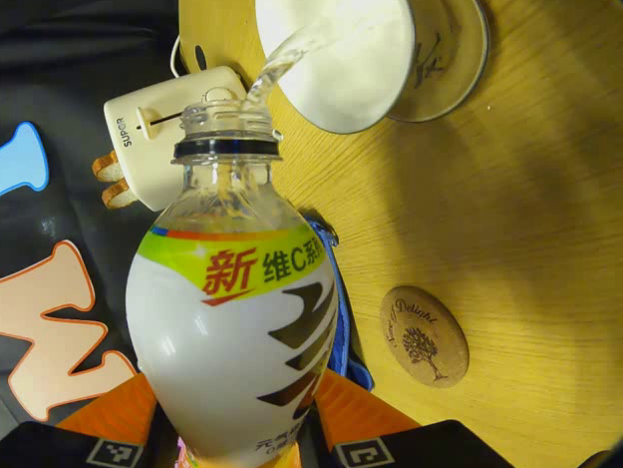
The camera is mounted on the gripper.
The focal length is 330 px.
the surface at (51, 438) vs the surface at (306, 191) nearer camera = the surface at (51, 438)
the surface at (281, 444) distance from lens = 0.090 m
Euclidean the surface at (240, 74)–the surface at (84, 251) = 0.474 m
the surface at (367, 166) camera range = 0.211 m
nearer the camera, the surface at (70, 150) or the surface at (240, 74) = the surface at (240, 74)
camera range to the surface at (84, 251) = 0.502 m
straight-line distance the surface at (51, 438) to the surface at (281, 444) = 0.076 m
